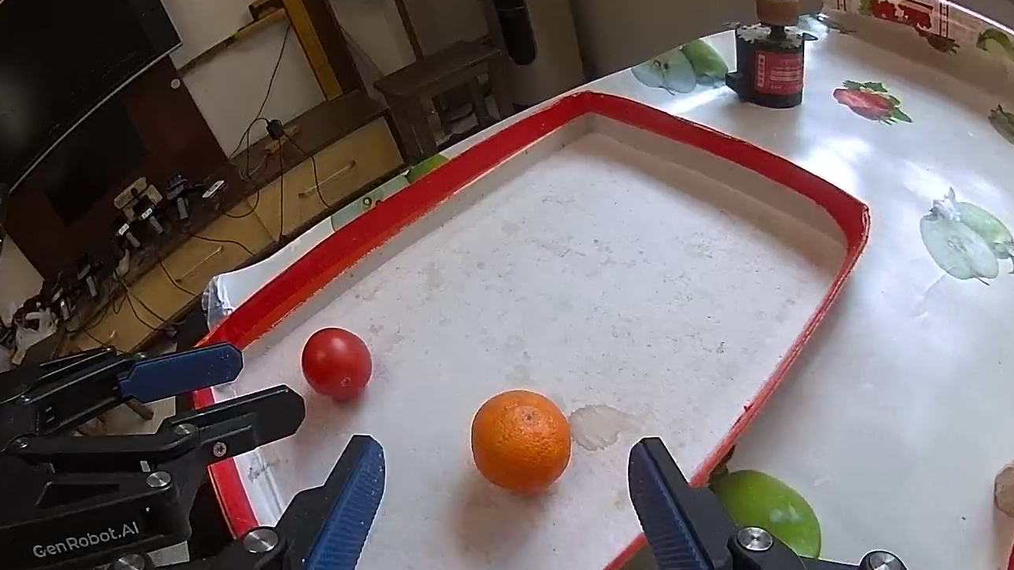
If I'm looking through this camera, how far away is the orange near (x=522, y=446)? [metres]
0.148 m
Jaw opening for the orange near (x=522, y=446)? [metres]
0.033 m
